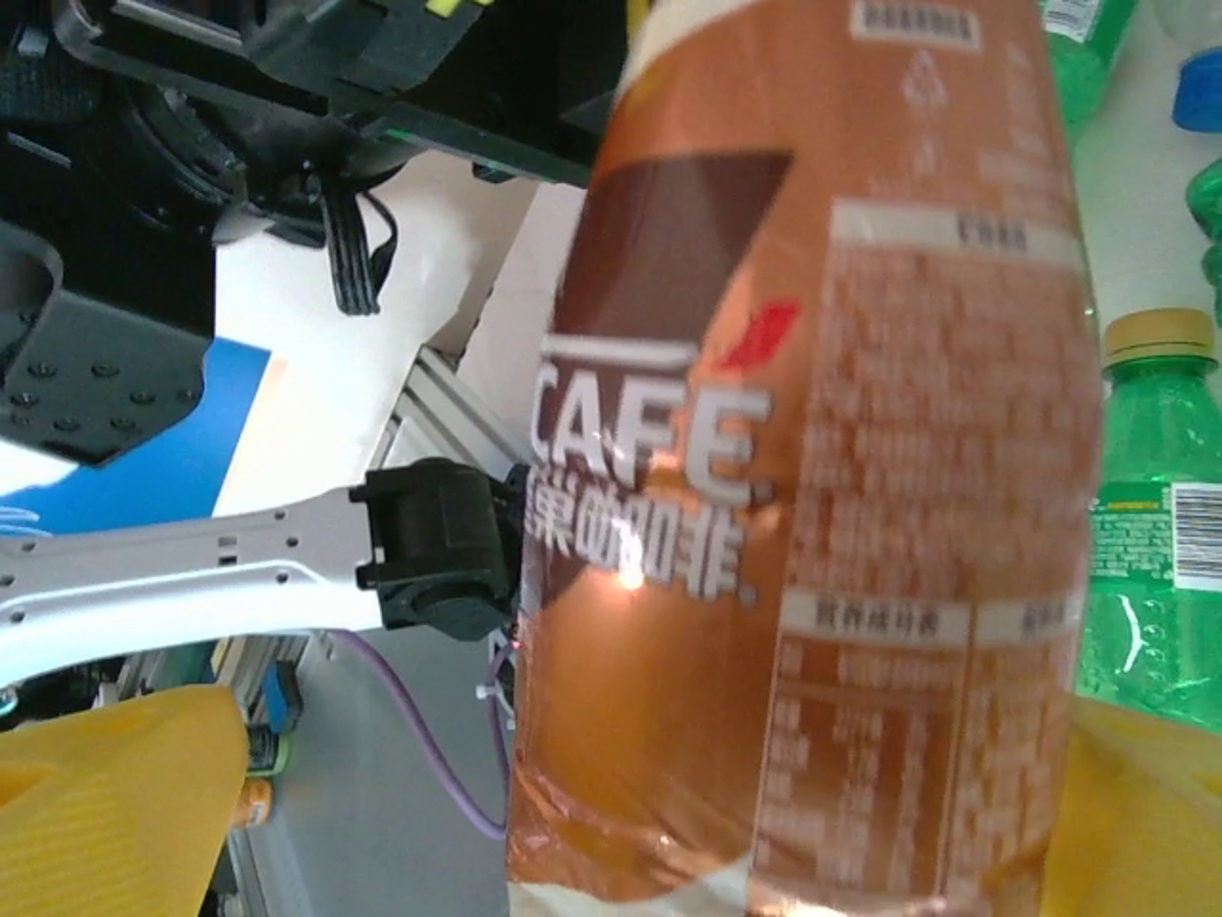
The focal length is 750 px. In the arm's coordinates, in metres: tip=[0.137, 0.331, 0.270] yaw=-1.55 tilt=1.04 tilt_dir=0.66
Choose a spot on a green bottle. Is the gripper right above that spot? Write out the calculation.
Green bottle: at (1152, 640)
Where the gripper would land: (618, 726)
Gap right in the image ≈ 0.021 m
Gap up in the image ≈ 0.019 m
Image right, in the arm's axes = (cos(yaw), sin(yaw)) = (cos(-1.55), sin(-1.55)) = (0.021, -1.000)
Image up, in the arm's axes = (-sin(yaw), cos(yaw)) = (1.000, 0.021)
Move = gap right * image right + gap up * image up = 0.021 * (0.021, -1.000) + 0.019 * (1.000, 0.021) = (0.019, -0.021) m
New position = tip + move = (0.137, 0.331) + (0.019, -0.021) = (0.156, 0.310) m
Length of the move = sqrt(0.019^2 + (-0.021)^2) = 0.028 m
Lined up (within 0.02 m)? 0.028 >= 0.02, so no
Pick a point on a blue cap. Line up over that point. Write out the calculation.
Blue cap: at (1190, 104)
Where the gripper would land: (618, 726)
Gap right in the image ≈ 0.059 m
Gap up in the image ≈ 0.203 m
Image right, in the arm's axes = (cos(yaw), sin(yaw)) = (cos(-1.55), sin(-1.55)) = (0.021, -1.000)
Image up, in the arm's axes = (-sin(yaw), cos(yaw)) = (1.000, 0.021)
Move = gap right * image right + gap up * image up = 0.059 * (0.021, -1.000) + 0.203 * (1.000, 0.021) = (0.204, -0.055) m
New position = tip + move = (0.137, 0.331) + (0.204, -0.055) = (0.341, 0.276) m
Length of the move = sqrt(0.204^2 + (-0.055)^2) = 0.211 m
Lined up before moving (within 0.02 m)? 0.211 >= 0.02, so no
